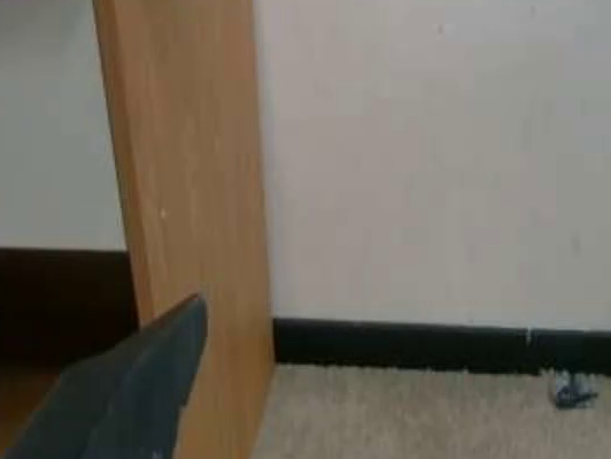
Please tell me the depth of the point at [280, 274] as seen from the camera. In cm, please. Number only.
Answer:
77.2
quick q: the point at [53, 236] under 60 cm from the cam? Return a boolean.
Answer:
true
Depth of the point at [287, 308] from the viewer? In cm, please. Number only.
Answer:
78.9
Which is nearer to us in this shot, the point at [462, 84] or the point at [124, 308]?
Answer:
point at [462, 84]
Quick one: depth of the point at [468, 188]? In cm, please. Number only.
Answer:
69.5
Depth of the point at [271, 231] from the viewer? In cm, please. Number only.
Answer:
75.2
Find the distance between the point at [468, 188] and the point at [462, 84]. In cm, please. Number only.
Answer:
10.2
